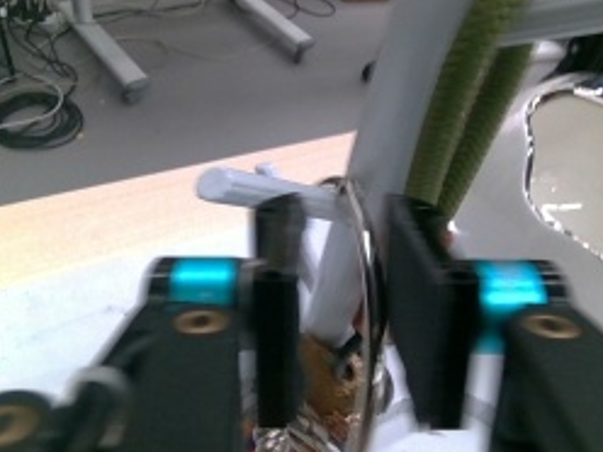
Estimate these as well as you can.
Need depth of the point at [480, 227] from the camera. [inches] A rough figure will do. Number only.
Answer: 10
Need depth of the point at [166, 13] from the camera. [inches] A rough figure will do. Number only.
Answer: 72
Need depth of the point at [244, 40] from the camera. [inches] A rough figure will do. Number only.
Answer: 70
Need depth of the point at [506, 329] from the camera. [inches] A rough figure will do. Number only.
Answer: 3
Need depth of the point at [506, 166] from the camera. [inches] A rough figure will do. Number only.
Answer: 9
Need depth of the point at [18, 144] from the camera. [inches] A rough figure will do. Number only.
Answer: 50
